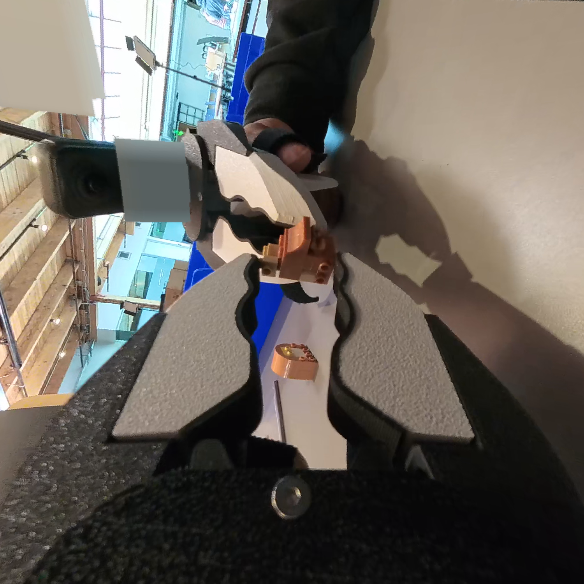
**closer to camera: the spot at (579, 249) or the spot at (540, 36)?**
The spot at (579, 249)

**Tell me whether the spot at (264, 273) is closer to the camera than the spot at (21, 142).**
Yep

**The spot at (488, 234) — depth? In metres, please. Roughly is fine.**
0.13 m

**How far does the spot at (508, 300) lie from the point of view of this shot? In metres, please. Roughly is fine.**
0.12 m

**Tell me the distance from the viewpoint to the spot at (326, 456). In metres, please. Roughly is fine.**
0.22 m

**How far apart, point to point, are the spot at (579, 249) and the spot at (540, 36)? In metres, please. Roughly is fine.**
0.09 m

